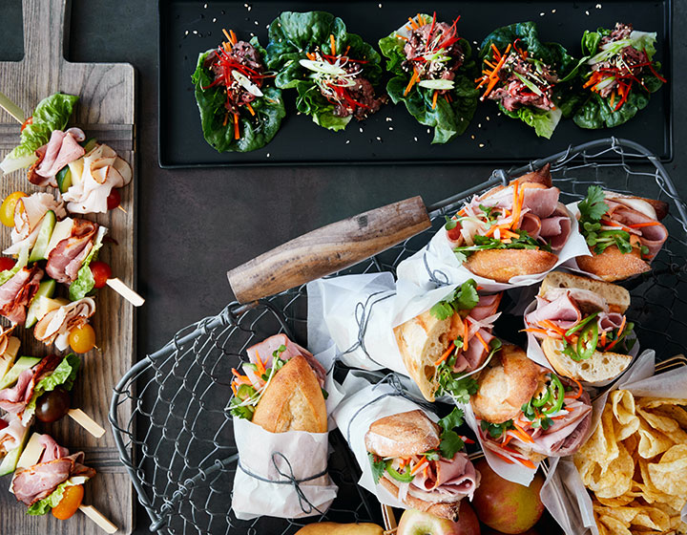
1. Work out how far the baguette sandwich seen at [511, 228] is from the camera's viewpoint. [inches]
about 25.8 inches
2. Find the depth of the white paper wrapper seen at [460, 273]. [inches]
about 27.0 inches
3. Which is farther out, the potato chip seen at [624, 414] or the surface at [46, 35]?
the surface at [46, 35]
4. From the camera, how far is the crusty bread seen at [510, 263]? [inches]
about 25.8 inches
5. The surface at [440, 450] — depth? [inches]
about 27.9 inches
